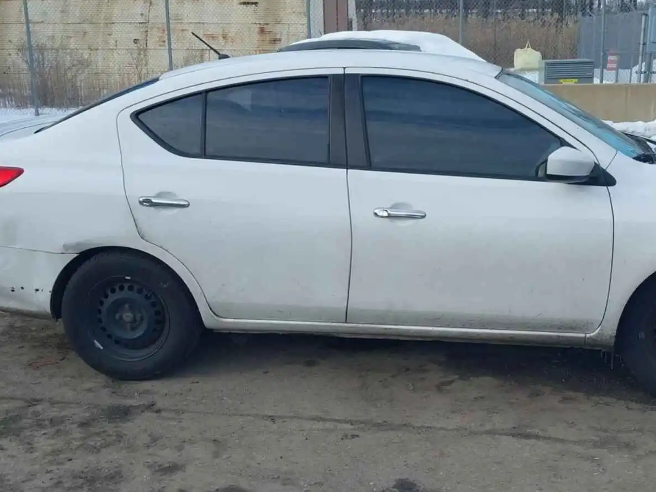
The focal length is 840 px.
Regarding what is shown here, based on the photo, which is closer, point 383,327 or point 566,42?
point 383,327

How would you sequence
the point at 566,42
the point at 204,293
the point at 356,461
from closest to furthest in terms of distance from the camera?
the point at 356,461
the point at 204,293
the point at 566,42

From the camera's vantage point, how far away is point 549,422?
13.1 ft

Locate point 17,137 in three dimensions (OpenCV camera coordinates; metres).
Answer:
(-1.69, -0.59, 4.74)

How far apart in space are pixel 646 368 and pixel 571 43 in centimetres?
1801

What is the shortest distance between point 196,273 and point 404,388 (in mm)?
1243

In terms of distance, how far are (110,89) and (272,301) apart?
14541 mm

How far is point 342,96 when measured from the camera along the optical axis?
431 centimetres

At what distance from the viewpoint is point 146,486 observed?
3.62 metres

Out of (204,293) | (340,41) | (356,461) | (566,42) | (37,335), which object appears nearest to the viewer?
(356,461)

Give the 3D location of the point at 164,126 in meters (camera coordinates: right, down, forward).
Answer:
(-0.85, -0.62, 4.47)

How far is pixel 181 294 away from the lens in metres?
4.48

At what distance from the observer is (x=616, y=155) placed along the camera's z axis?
13.3 ft

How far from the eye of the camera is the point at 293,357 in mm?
4927

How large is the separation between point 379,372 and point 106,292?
1.53 meters

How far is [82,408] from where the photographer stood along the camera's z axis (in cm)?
438

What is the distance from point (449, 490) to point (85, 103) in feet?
49.7

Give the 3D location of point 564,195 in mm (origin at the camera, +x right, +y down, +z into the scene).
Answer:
(1141, -244, 3959)

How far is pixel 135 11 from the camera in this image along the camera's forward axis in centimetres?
1818

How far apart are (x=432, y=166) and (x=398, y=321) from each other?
2.65 ft

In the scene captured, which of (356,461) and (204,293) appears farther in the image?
(204,293)

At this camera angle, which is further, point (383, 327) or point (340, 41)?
point (340, 41)

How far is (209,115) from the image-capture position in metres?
4.43
